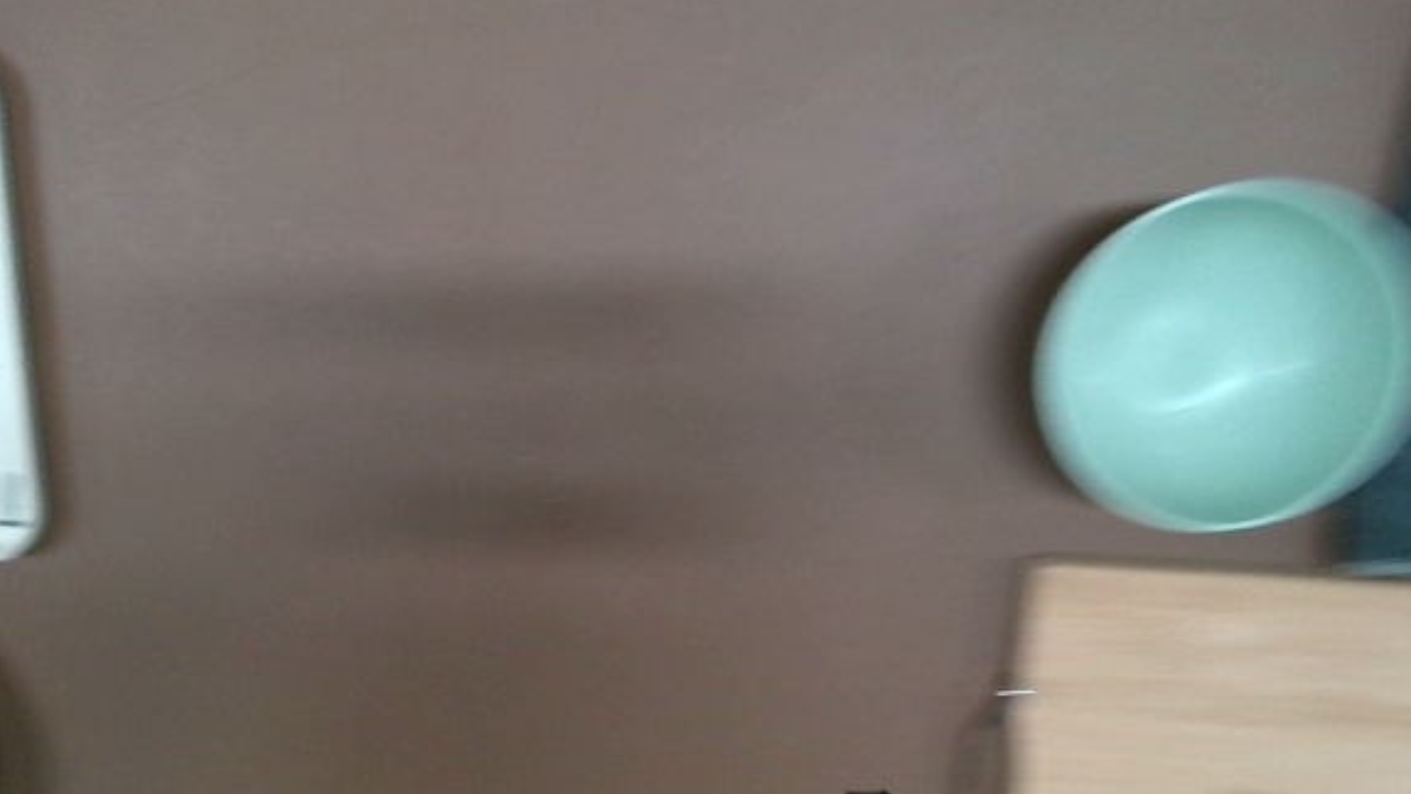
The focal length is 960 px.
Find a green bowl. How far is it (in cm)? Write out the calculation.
Position in the image: (1222, 360)
Endpoints: (1222, 188), (1222, 529)
Size in pixels = 529 − 188 = 341 px
Actual size ≈ 13.5 cm
Depth = focal length × actual size / size in pixels = 960 × 13.5 / 341 = 38.0 cm
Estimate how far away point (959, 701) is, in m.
0.46
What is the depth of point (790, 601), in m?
0.46
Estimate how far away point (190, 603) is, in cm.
50.9
